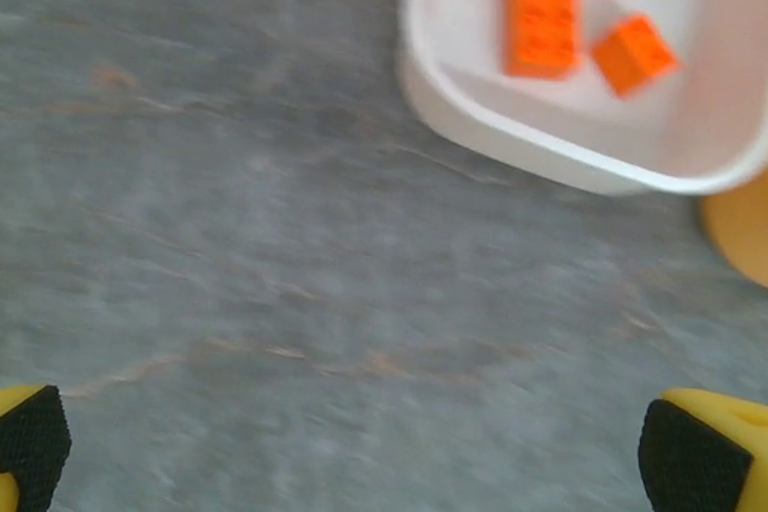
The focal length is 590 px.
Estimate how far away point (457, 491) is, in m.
0.258
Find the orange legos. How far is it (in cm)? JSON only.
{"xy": [542, 23], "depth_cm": 28.2}
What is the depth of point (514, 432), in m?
0.265
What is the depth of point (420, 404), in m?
0.263
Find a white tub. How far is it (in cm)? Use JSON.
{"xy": [731, 76], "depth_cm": 27.0}
